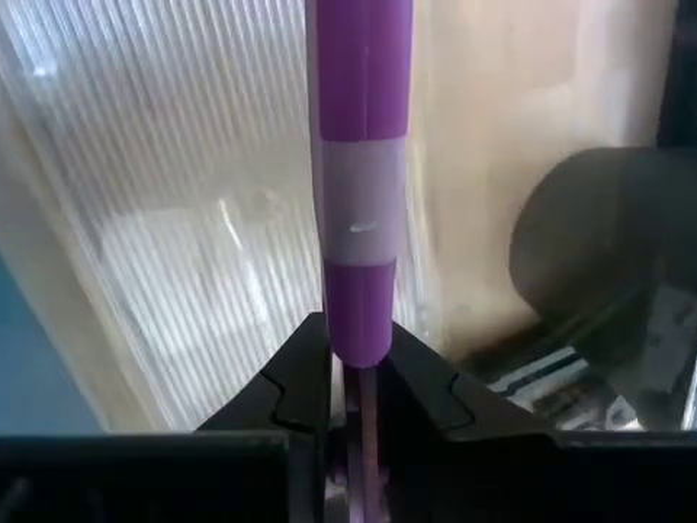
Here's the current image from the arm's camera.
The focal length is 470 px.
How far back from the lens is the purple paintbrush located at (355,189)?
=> Looks like 6.5 centimetres.
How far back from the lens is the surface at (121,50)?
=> Looks like 12.8 centimetres.
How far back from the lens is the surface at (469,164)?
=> Looks like 19.6 centimetres.
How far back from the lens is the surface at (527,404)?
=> Looks like 24.1 centimetres.
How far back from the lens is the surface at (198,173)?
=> Looks like 14.9 centimetres.
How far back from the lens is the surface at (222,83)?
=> Looks like 14.2 centimetres.
